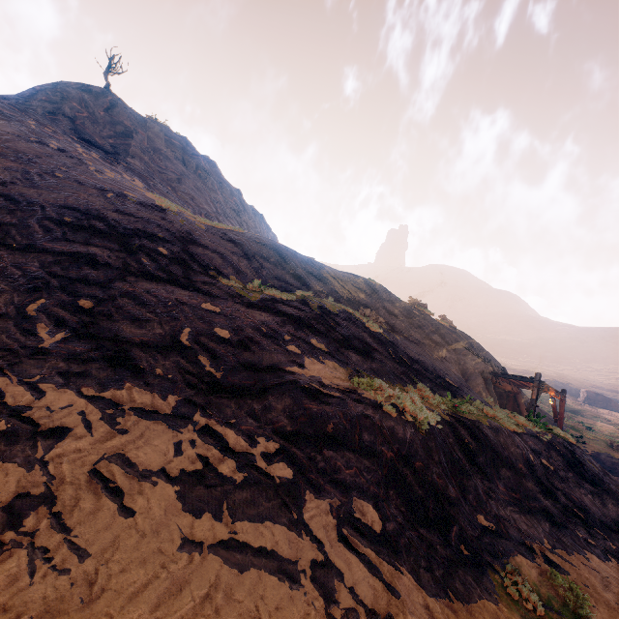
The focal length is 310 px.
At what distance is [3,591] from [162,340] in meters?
4.42

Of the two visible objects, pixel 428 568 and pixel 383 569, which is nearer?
pixel 383 569

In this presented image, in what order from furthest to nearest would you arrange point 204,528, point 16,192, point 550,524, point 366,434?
1. point 16,192
2. point 550,524
3. point 366,434
4. point 204,528

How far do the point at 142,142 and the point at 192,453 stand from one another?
31.0 m

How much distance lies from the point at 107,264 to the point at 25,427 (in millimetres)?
5687

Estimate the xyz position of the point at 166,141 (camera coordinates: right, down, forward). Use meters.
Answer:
(-13.66, -16.07, 29.64)

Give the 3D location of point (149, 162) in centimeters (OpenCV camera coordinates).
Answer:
(-1339, -1226, 2589)

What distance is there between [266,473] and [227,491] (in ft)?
2.11

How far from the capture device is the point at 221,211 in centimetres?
3025

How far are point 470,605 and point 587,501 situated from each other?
20.6ft

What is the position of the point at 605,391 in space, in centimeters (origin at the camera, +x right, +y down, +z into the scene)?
(6208, 1711, 6481)

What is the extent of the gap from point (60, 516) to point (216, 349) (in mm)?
3900

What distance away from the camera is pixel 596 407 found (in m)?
48.7

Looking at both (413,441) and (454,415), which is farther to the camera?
(454,415)

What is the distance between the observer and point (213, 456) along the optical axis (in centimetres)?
420

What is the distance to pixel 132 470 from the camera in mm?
3604

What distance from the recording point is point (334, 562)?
11.4 ft

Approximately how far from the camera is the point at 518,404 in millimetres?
19312

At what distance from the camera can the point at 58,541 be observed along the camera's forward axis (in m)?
2.72

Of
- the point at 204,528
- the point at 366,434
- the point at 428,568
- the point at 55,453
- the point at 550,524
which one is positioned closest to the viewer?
the point at 204,528

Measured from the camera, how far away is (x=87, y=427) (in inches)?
158

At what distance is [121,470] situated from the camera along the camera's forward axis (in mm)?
3551

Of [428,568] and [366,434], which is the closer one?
[428,568]
